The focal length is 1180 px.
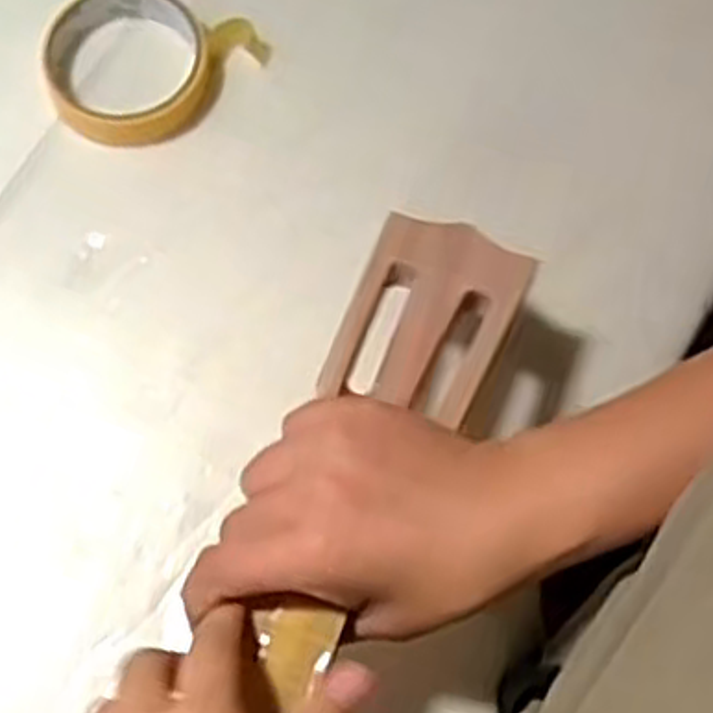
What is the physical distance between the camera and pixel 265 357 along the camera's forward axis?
1.878 ft

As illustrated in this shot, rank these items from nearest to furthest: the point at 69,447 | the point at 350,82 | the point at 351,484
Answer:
the point at 351,484, the point at 69,447, the point at 350,82

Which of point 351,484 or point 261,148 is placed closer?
point 351,484

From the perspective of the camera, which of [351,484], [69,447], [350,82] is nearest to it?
[351,484]

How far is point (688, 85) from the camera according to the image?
24.80 inches

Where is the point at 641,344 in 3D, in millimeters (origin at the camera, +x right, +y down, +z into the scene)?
(134, -6, 584)

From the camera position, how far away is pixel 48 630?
20.95 inches

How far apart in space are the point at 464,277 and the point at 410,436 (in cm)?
10.1

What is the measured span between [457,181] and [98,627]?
0.280 meters

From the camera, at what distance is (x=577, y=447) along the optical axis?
424mm

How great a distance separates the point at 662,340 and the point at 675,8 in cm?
18.6

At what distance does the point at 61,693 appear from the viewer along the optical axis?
520mm

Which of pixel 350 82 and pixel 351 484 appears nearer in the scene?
pixel 351 484

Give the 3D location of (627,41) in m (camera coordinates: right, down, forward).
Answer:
(0.140, -0.166, 0.634)

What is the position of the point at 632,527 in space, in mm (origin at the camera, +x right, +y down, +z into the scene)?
(91, 56, 410)

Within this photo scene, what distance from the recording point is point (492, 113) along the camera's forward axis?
0.620 meters

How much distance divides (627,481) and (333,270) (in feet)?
0.715

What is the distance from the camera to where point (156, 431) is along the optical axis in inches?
22.18

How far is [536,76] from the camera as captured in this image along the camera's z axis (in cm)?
62.6

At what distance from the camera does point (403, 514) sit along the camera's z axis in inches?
16.07

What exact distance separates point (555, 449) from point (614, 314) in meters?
0.178

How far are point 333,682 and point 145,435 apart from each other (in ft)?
0.660
